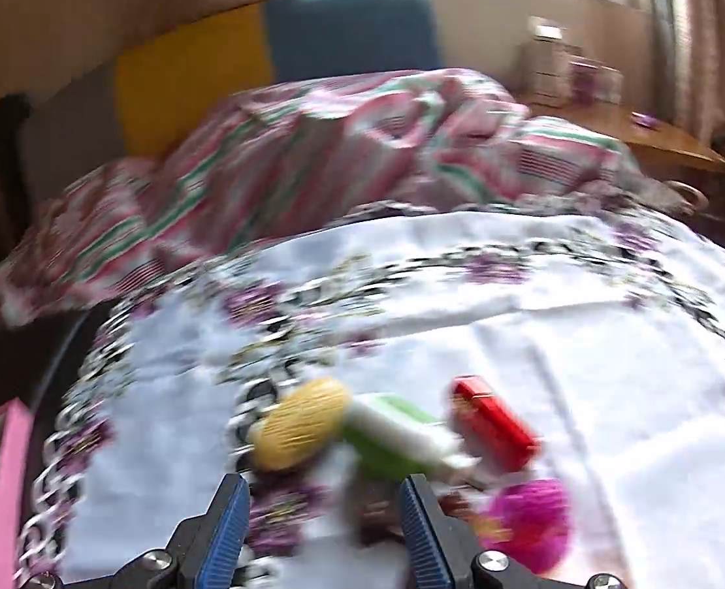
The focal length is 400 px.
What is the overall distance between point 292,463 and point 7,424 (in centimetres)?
27.5

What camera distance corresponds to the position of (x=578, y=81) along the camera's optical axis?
34.79 inches

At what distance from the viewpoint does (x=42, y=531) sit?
0.621ft

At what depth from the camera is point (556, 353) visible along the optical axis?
0.283 metres

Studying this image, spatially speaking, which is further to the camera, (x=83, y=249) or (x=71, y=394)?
(x=83, y=249)

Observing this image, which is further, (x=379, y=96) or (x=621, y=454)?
(x=379, y=96)

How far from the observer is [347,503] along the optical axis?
21.2 cm

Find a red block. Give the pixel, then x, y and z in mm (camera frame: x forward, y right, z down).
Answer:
(492,420), at (226, 80, 73)

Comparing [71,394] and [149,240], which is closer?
[71,394]

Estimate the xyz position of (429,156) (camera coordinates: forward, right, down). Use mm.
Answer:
(480, 85, -175)

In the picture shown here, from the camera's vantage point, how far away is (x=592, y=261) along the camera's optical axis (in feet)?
1.216

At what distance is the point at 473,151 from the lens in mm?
463

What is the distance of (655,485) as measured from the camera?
0.613ft

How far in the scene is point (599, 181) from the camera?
444 millimetres

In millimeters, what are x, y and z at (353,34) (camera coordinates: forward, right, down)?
(754, -3, -582)

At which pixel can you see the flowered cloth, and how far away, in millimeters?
[626, 390], 248 millimeters

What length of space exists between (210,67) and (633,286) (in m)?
0.880

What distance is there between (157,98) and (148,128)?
0.076m

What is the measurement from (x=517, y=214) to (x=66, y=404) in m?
0.515
